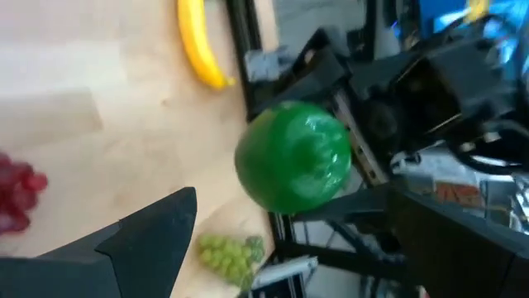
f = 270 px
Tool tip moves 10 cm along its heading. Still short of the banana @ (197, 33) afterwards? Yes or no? yes
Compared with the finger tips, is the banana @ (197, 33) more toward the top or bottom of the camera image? top
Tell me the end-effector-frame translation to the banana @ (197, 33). 0.11 m to the left / 0.08 m up / 0.33 m forward
